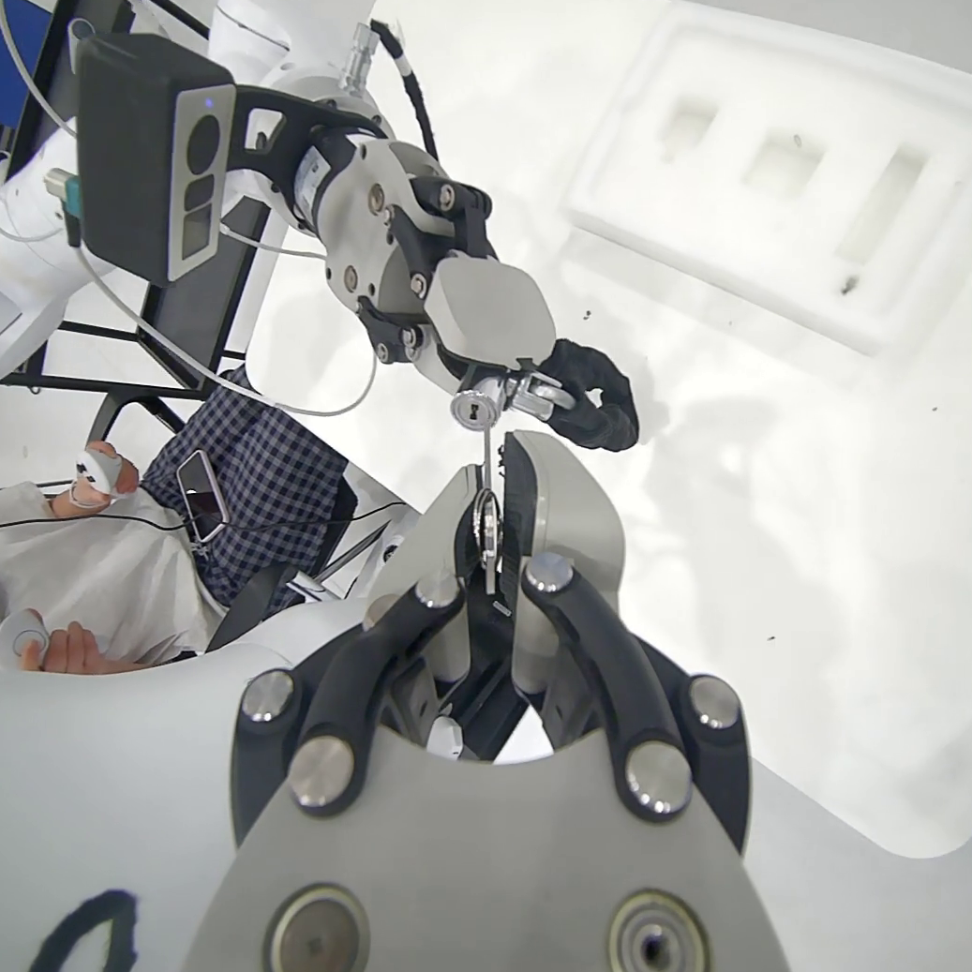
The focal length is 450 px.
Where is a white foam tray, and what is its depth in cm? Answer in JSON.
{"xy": [728, 242], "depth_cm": 37.6}
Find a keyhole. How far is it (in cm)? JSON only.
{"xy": [474, 411], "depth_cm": 16.6}
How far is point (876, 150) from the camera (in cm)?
33.1
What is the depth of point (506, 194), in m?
0.490
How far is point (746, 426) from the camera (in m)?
0.406
